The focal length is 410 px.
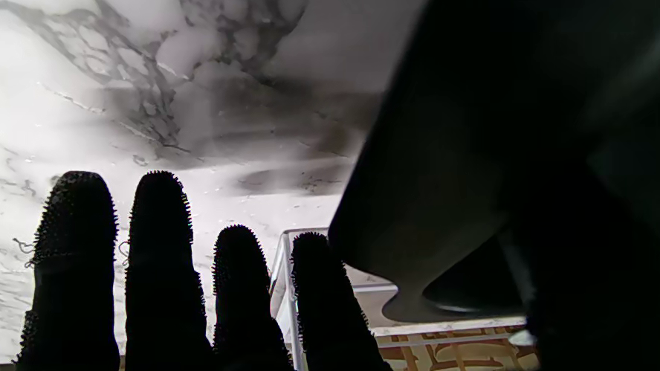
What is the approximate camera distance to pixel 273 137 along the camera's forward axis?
0.15 m

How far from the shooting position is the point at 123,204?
0.564 ft

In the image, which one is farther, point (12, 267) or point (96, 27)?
point (12, 267)

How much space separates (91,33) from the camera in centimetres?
9.6

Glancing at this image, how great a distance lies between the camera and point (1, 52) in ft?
0.31

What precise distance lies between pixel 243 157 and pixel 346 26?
0.07 metres

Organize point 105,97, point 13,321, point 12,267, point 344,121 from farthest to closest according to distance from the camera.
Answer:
1. point 13,321
2. point 12,267
3. point 344,121
4. point 105,97

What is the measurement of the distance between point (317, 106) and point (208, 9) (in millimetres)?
51

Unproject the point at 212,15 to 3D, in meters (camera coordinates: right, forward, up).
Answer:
(-0.030, 0.099, 0.044)

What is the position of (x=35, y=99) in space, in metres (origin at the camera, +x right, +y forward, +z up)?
(-0.090, 0.111, 0.026)

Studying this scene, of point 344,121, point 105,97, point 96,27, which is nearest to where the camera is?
point 96,27

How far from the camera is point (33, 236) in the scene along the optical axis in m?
0.18

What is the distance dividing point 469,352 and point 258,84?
842mm

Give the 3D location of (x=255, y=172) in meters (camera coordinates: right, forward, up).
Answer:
(-0.031, 0.167, 0.005)

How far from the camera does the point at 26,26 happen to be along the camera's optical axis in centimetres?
9.0

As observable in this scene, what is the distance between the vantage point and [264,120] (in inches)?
5.48

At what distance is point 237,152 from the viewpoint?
15.2 centimetres

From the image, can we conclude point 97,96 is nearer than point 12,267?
Yes

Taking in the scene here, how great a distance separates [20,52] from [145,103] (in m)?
0.04

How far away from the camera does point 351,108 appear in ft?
0.47

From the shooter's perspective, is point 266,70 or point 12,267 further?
point 12,267
